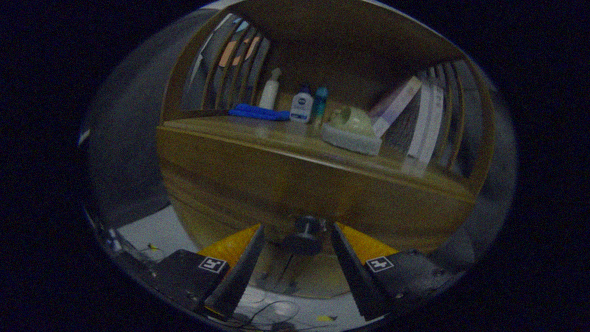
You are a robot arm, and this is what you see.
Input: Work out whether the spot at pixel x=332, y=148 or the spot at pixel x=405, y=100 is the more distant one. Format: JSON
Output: {"answer": "spot at pixel x=405, y=100"}
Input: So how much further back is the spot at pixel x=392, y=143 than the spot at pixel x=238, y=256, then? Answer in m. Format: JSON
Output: {"answer_m": 0.271}
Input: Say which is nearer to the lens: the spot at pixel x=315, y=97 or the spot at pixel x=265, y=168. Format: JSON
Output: {"answer": "spot at pixel x=265, y=168"}
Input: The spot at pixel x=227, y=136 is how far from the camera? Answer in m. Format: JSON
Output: {"answer_m": 0.130}
